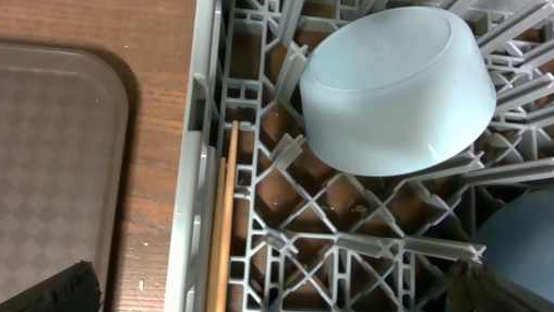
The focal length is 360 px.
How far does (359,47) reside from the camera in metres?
0.213

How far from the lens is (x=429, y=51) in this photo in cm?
18.9

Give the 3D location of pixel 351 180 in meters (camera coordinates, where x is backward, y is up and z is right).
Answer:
(-0.274, -0.019, 0.057)

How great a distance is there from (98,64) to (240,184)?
14.9 centimetres

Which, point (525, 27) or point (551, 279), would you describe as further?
point (525, 27)

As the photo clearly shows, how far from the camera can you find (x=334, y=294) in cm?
25.6

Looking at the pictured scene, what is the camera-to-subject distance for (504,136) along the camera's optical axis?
0.295 meters

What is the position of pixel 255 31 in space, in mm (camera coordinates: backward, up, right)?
(-292, 102, -18)

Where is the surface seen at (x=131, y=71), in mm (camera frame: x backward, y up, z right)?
(-285, 69, -119)

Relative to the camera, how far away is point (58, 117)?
0.270 metres

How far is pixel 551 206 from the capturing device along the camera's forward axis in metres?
0.225

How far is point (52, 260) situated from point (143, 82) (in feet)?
0.494

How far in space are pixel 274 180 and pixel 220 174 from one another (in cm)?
4.3

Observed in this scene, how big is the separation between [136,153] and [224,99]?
0.081 m

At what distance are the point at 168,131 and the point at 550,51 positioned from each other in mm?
308

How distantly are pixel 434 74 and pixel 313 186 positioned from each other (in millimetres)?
126

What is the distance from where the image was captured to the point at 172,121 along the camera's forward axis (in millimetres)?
282

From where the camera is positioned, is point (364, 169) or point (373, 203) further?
point (373, 203)

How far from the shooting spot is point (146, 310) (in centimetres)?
25.5

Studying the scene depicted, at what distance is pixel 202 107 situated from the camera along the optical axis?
19.0 cm

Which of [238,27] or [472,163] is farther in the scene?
[238,27]
